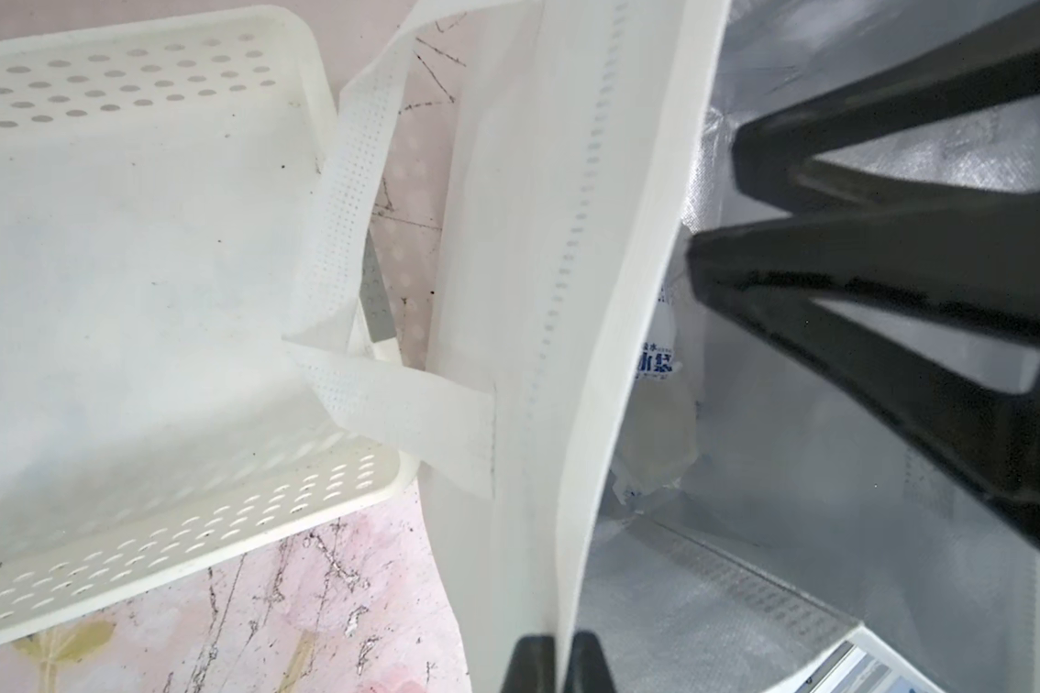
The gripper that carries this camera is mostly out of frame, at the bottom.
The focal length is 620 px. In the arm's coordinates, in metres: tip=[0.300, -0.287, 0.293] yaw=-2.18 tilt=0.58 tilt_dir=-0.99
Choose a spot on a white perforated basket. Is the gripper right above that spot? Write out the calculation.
White perforated basket: pixel (6, 417)
Spot straight below the gripper: (443, 443)
Offset right in the picture ≈ -0.218 m
Offset up in the picture ≈ 0.020 m
Picture right, in the arm's axes = (cos(yaw), sin(yaw)) = (cos(-2.18), sin(-2.18)) = (-0.572, -0.820)
Picture up, in the arm's axes = (-sin(yaw), cos(yaw)) = (0.820, -0.572)
Move = offset right × picture right + offset up × picture up = -0.218 × (-0.572, -0.820) + 0.020 × (0.820, -0.572) = (0.141, 0.167) m
Goal = tip + move = (0.300, -0.287) + (0.141, 0.167) = (0.441, -0.120) m
Length of the move = √(0.141² + 0.167²) = 0.219 m
Lined up (within 0.02 m)? 0.219 ≥ 0.02, so no
